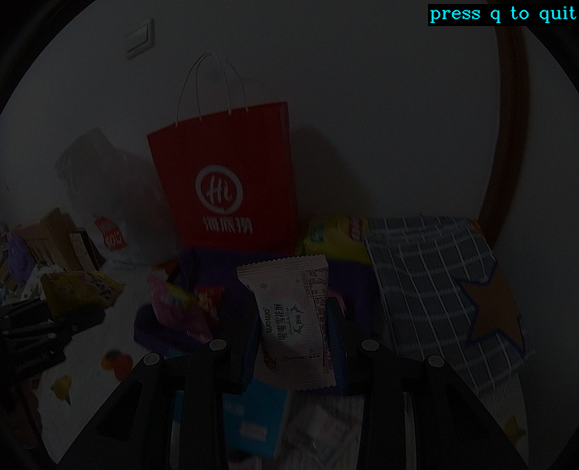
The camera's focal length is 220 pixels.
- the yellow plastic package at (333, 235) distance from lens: 40 cm
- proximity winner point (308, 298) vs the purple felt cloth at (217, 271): Point (308, 298)
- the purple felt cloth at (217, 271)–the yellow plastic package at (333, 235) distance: 23 cm
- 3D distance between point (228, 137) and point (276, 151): 7 cm
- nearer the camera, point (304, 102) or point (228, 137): Point (228, 137)
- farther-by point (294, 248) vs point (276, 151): 12 cm
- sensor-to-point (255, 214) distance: 35 cm
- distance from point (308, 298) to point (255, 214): 26 cm
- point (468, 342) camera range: 23 cm
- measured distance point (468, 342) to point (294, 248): 33 cm
